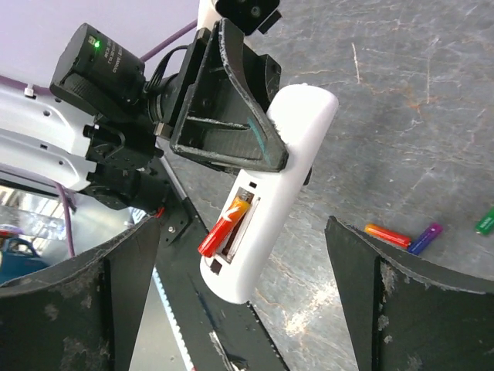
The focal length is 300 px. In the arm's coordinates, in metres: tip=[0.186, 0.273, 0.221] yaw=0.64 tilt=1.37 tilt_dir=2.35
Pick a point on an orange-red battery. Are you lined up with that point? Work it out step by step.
Orange-red battery: pixel (230, 218)
Spot straight below the gripper: (279, 239)
Offset right in the image ≈ -0.025 m
Offset up in the image ≈ 0.015 m
Image right, in the arm's axes = (cos(yaw), sin(yaw)) = (cos(0.64), sin(0.64)) = (0.802, 0.597)
Image up, in the arm's axes = (-sin(yaw), cos(yaw)) = (-0.597, 0.802)
Move = offset right × image right + offset up × image up = -0.025 × (0.802, 0.597) + 0.015 × (-0.597, 0.802) = (-0.029, -0.003) m
New position = tip + move = (0.186, 0.273) + (-0.029, -0.003) = (0.157, 0.270) m
Length of the move = √((-0.029)² + (-0.003)²) = 0.029 m
Lined up (within 0.02 m)? 0.029 ≥ 0.02, so no
